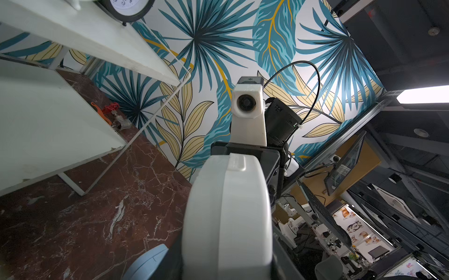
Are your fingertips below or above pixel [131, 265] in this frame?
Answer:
Above.
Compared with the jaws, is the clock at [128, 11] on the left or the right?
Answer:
Left.
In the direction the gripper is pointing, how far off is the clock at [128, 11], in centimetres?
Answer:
21.8 centimetres.
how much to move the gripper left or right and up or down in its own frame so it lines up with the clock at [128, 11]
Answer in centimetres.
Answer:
13.7 centimetres left and 14.1 centimetres up.
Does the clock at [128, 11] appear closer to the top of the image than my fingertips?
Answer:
Yes.
